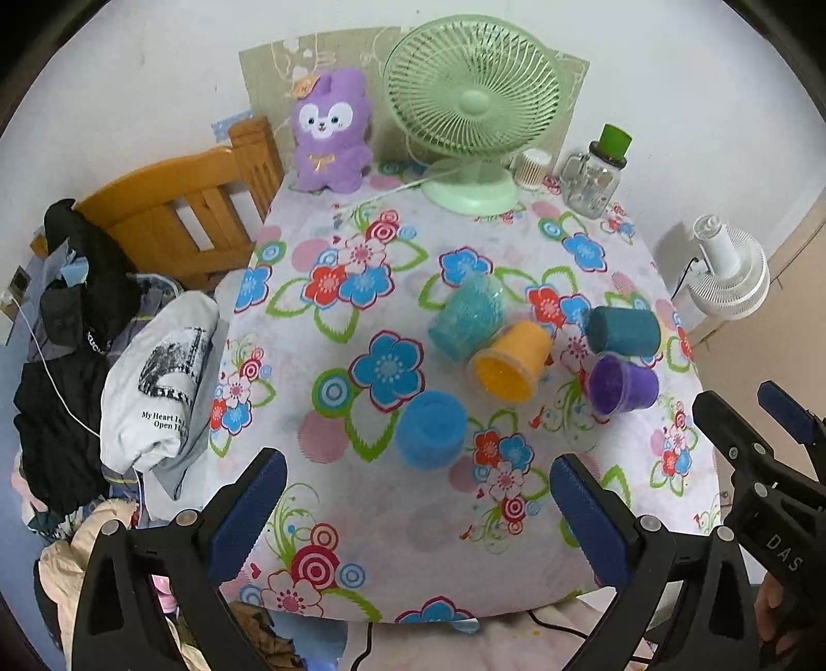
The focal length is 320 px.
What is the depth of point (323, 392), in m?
0.346
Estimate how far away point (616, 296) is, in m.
0.420
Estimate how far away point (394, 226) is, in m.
0.455
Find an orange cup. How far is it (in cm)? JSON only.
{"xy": [510, 360], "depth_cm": 28.9}
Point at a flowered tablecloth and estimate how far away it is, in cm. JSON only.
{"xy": [361, 495], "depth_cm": 30.1}
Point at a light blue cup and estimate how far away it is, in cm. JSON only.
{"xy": [467, 316], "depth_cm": 32.3}
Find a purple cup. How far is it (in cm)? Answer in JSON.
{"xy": [622, 383], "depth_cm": 30.5}
